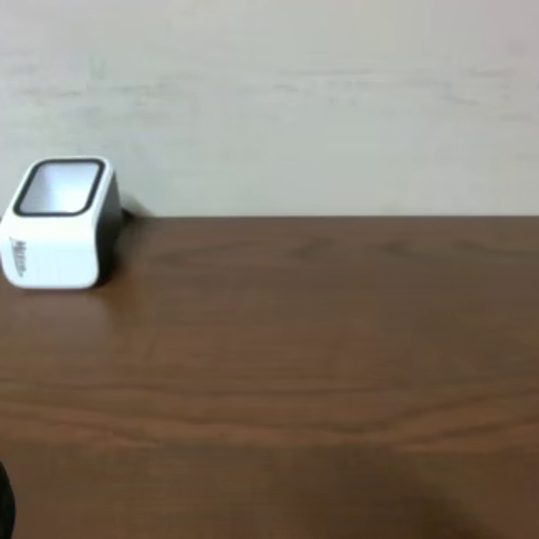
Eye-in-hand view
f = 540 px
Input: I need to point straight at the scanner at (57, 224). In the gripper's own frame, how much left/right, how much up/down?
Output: 17.9cm to the left / 6.1cm down
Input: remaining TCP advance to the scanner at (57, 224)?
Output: 36.2cm
